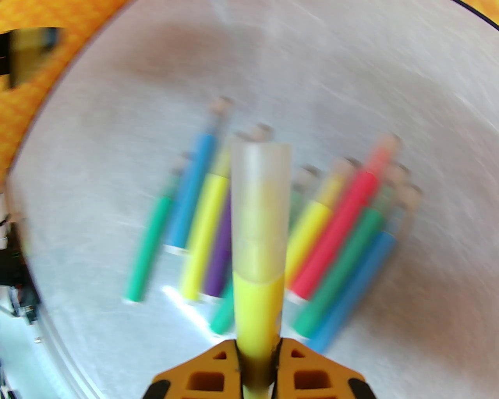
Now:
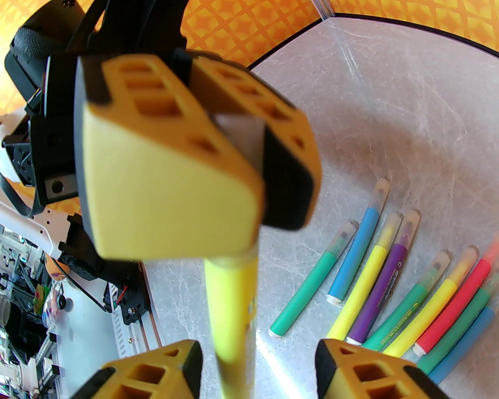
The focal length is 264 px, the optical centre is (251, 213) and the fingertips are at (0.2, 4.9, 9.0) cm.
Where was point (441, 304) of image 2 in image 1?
[315, 236]
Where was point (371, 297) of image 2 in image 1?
[218, 239]
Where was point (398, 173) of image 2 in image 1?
[240, 89]
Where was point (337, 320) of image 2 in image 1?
[188, 272]
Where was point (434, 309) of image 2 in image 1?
[308, 245]
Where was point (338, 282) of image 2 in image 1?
[179, 228]
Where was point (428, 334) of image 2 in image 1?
[306, 278]
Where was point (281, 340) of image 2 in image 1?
[141, 307]
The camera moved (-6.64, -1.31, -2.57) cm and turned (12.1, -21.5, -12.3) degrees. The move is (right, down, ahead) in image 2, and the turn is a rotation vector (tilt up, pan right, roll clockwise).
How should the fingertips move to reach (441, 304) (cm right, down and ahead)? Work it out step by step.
In image 1: (315, 236)
Lens distortion: too large to triangulate
Depth ≈ 16.1 cm
Right of the camera ≈ 15.7 cm
Down from the camera ≈ 7.5 cm
From the fingertips = (right, down, depth) - fingertips = (15.7, 7.5, 16.1) - (0.2, 4.9, 9.0) = (15.5, 2.6, 7.1) cm
Between the fingers? no
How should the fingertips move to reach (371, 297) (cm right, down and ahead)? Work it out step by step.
In image 1: (218, 239)
Lens distortion: too large to triangulate
Depth ≈ 19.9 cm
Right of the camera ≈ 10.3 cm
Down from the camera ≈ 7.2 cm
From the fingertips = (right, down, depth) - fingertips = (10.3, 7.2, 19.9) - (0.2, 4.9, 9.0) = (10.1, 2.3, 10.9) cm
Between the fingers? no
